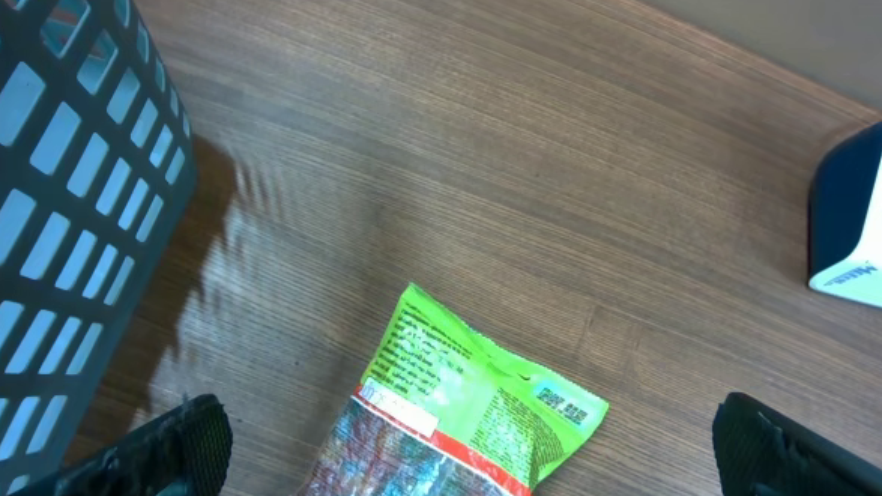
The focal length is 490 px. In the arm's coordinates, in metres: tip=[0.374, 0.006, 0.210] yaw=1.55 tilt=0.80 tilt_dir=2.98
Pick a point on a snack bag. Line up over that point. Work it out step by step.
Snack bag: pixel (465, 421)
Going straight down, the gripper lands at: (422, 419)
Gap right in the picture ≈ 0.023 m
Gap up in the picture ≈ -0.001 m
Picture right, in the arm's axes = (cos(yaw), sin(yaw)) = (cos(1.55), sin(1.55)) = (0.021, 1.000)
Picture up, in the arm's axes = (-sin(yaw), cos(yaw)) = (-1.000, 0.021)
Move = gap right × picture right + gap up × picture up = 0.023 × (0.021, 1.000) + (-0.001) × (-1.000, 0.021) = (0.001, 0.023) m
Target = tip + move = (0.374, 0.006) + (0.001, 0.023) = (0.375, 0.029) m
Distance to move = √(0.001² + 0.023²) = 0.023 m
Lined up already (within 0.02 m)? 0.023 ≥ 0.02, so no
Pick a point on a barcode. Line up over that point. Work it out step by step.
Barcode: pixel (552, 399)
Going straight down, the gripper lands at: (422, 419)
Gap right in the picture ≈ 0.076 m
Gap up in the picture ≈ 0.013 m
Picture right, in the arm's axes = (cos(yaw), sin(yaw)) = (cos(1.55), sin(1.55)) = (0.021, 1.000)
Picture up, in the arm's axes = (-sin(yaw), cos(yaw)) = (-1.000, 0.021)
Move = gap right × picture right + gap up × picture up = 0.076 × (0.021, 1.000) + 0.013 × (-1.000, 0.021) = (-0.011, 0.076) m
Target = tip + move = (0.374, 0.006) + (-0.011, 0.076) = (0.363, 0.082) m
Distance to move = √((-0.011)² + 0.076²) = 0.077 m
Lined up already (within 0.02 m)? 0.077 ≥ 0.02, so no
